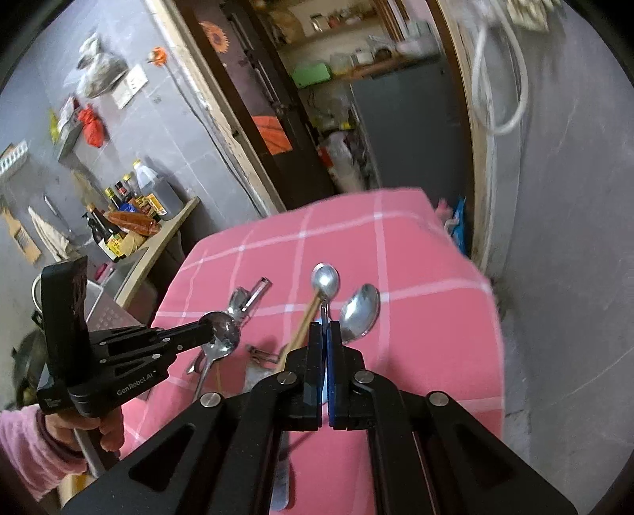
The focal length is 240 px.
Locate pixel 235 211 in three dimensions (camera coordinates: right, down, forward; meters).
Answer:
(-0.291, -0.194, 0.804)

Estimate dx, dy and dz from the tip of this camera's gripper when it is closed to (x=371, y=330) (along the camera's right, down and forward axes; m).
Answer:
(0.045, 0.019, 0.075)

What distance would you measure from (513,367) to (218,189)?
1.26 m

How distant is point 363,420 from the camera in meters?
0.07

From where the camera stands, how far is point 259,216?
0.81 metres

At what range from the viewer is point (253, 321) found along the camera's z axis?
27.4cm

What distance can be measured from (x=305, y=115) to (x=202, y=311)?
59.76 inches

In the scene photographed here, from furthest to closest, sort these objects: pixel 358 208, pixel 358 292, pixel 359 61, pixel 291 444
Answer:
pixel 359 61 → pixel 358 208 → pixel 358 292 → pixel 291 444

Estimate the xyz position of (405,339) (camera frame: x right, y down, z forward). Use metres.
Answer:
(0.071, 0.059, 0.182)

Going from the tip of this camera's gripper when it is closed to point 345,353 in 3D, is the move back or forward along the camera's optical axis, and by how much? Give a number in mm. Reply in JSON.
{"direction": "back", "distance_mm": 32}

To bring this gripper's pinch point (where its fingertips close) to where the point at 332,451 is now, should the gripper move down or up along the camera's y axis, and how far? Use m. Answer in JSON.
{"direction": "down", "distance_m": 0.098}

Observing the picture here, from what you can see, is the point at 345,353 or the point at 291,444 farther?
the point at 291,444

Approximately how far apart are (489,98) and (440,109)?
413 millimetres

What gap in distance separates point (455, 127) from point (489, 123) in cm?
41.8

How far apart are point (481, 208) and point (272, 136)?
123.2 cm

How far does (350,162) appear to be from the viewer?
148.7 centimetres

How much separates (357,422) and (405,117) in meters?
1.03

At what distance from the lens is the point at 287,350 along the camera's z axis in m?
0.22

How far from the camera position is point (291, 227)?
34.1 cm

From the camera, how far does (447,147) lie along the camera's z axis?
2.832 ft

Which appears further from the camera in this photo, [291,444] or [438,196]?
[438,196]

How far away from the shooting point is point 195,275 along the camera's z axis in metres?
0.38

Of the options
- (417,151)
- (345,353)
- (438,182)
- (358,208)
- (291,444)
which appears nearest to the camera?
(345,353)

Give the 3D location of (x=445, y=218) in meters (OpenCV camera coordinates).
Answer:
(0.612, -0.231, 1.045)

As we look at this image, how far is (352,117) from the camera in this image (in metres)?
1.41

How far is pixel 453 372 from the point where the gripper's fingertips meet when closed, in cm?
10.7

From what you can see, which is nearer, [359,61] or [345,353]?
[345,353]
